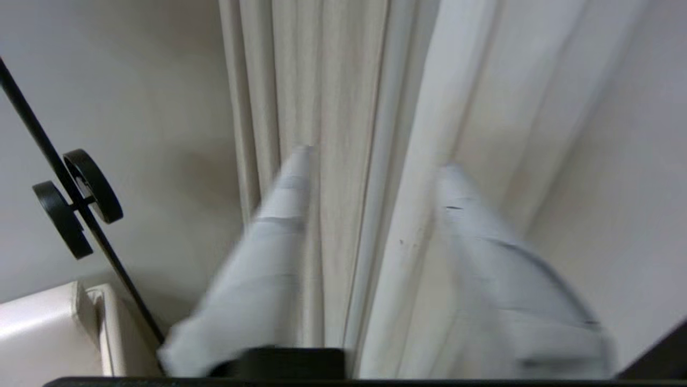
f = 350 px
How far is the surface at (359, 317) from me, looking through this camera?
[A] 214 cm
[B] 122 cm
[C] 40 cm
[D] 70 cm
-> D
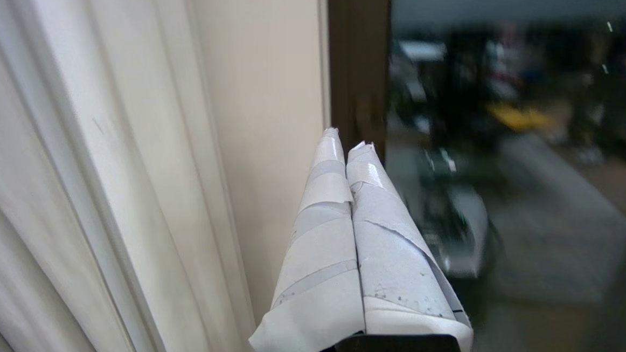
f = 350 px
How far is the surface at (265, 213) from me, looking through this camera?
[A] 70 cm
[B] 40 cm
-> A
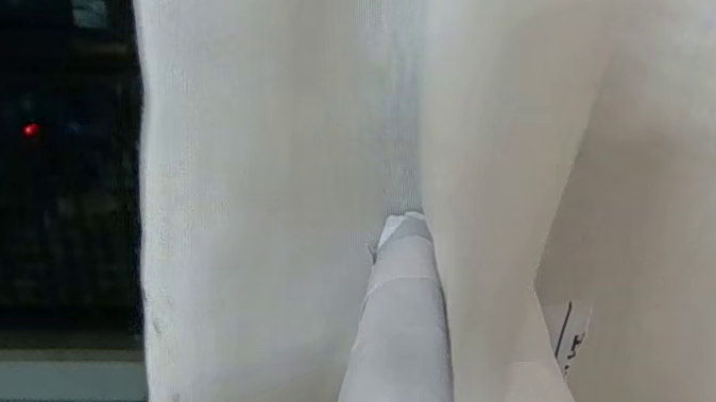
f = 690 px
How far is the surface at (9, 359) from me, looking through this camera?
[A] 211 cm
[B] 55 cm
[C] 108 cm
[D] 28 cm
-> A
